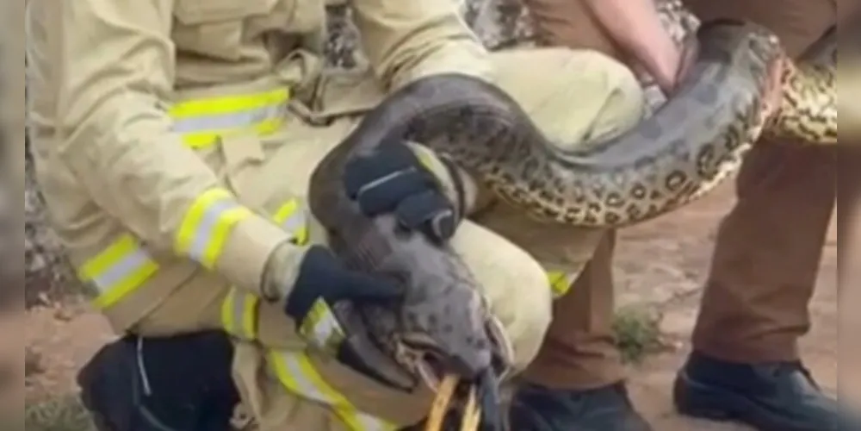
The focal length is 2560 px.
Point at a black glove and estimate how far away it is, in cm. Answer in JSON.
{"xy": [339, 315], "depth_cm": 348.8}
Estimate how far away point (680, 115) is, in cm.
372.8
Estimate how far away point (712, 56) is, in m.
3.836
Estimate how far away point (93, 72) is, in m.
3.561
